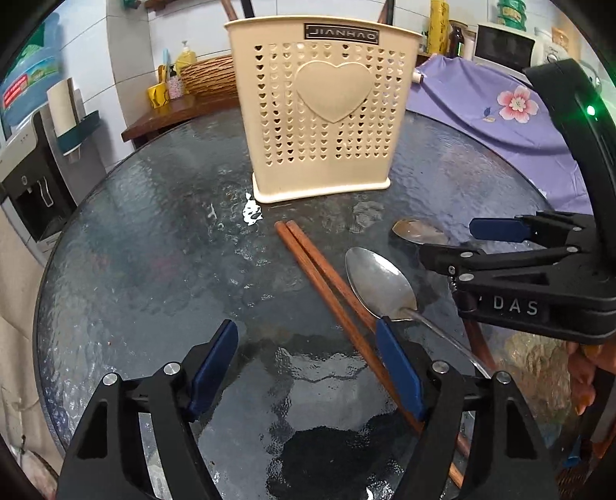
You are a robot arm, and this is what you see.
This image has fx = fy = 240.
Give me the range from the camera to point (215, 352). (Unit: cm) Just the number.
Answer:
8.7
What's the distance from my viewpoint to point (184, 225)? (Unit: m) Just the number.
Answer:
0.190
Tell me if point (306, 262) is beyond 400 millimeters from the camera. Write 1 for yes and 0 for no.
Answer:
0
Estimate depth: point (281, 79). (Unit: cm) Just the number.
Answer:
12.2
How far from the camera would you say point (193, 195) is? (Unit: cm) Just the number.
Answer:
21.9
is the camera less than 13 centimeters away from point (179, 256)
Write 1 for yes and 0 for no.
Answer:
0
